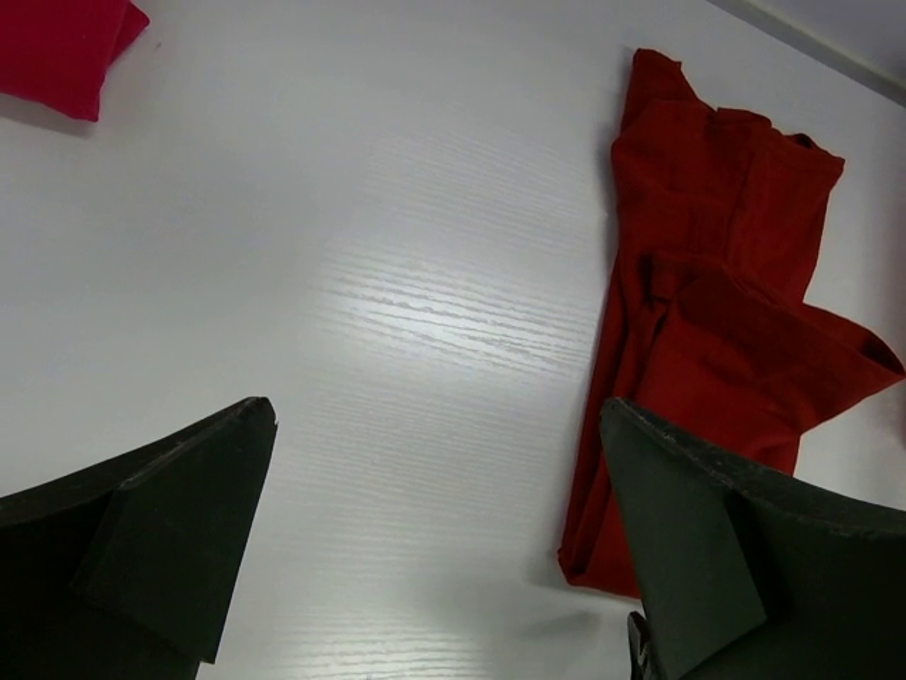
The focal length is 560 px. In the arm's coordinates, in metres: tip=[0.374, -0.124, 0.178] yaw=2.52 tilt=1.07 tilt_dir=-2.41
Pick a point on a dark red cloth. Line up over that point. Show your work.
Dark red cloth: at (61, 46)
Going straight down, the gripper lands at: (338, 419)
Error right in the image: about -0.131 m
Error up in the image: about 0.162 m
Image right, in the arm's axes = (cos(yaw), sin(yaw)) = (cos(2.52), sin(2.52)) = (-0.813, 0.582)
Image up, in the arm's axes = (-sin(yaw), cos(yaw)) = (-0.582, -0.813)
Move = error right * image right + error up * image up = -0.131 * (-0.813, 0.582) + 0.162 * (-0.582, -0.813) = (0.012, -0.208) m
Goal = tip + move = (0.374, -0.124) + (0.012, -0.208) = (0.386, -0.332) m
Distance to move = sqrt(0.012^2 + (-0.208)^2) = 0.208 m
Lined up before moving (within 0.02 m)? 0.208 >= 0.02, so no
